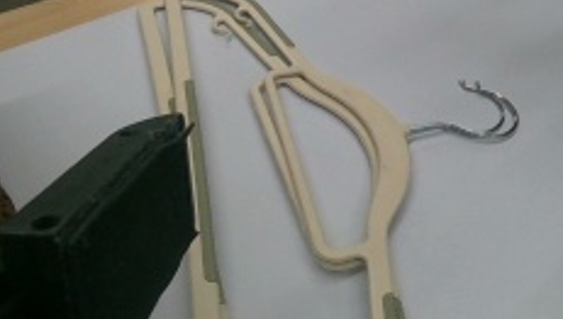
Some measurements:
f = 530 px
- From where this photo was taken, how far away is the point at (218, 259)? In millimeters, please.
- about 273 millimeters
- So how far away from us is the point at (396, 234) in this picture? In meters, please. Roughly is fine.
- about 0.27 meters
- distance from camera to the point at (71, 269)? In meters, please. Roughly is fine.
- about 0.07 meters
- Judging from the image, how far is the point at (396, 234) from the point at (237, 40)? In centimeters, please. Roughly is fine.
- about 20 centimeters
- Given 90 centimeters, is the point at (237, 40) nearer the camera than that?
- yes
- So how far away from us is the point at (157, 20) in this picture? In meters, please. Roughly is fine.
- about 0.43 meters
